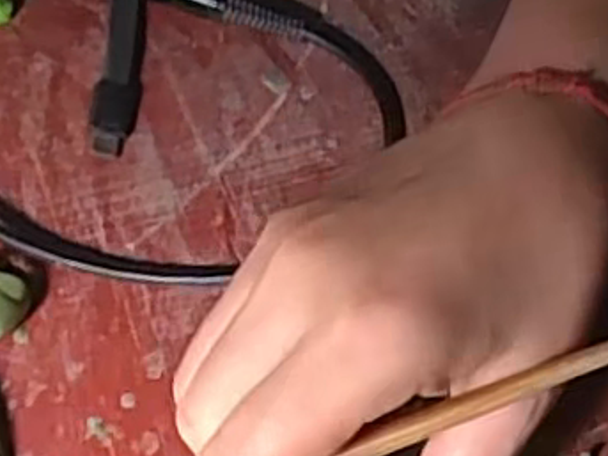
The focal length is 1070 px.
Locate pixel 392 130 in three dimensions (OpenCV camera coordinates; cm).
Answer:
(2.9, -3.2, 35.1)

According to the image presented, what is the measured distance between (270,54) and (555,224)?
0.508 ft

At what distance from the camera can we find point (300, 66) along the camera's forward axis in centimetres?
36.2

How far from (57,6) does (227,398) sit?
19.4 cm

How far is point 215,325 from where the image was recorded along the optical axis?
0.259 m

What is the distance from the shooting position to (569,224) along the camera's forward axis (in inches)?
9.49

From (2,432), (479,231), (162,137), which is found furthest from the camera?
(162,137)

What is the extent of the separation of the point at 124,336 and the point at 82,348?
0.013m

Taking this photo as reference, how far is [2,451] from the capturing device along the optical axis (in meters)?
0.310

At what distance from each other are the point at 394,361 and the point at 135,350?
0.124 m

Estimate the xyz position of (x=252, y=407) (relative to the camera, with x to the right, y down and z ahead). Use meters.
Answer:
(-0.011, 0.039, 0.229)

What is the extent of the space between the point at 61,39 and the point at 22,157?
4.6cm

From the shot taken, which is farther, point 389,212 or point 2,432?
point 2,432

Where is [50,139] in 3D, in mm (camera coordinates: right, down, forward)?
(-82, -29, 361)

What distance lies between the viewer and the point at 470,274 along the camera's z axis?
0.228 metres

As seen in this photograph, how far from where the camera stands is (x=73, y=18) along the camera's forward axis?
382 mm

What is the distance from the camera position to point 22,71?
375 mm

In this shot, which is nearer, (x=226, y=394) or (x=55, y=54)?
(x=226, y=394)

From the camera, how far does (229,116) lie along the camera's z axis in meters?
0.358

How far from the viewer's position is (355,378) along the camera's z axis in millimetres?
223

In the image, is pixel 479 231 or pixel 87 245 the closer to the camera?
pixel 479 231

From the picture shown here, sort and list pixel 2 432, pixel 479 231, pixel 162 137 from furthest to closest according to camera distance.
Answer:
1. pixel 162 137
2. pixel 2 432
3. pixel 479 231
